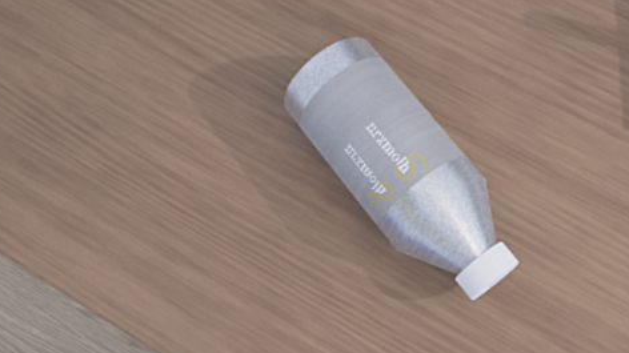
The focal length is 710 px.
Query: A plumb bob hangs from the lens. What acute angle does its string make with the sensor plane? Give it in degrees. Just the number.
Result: 70
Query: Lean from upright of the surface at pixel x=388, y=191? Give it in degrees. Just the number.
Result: 52
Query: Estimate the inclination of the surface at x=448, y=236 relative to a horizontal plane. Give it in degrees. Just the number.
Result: 37
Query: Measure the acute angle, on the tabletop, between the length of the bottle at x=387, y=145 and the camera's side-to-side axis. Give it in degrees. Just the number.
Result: 54
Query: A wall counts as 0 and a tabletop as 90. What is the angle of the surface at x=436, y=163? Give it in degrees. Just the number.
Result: 72
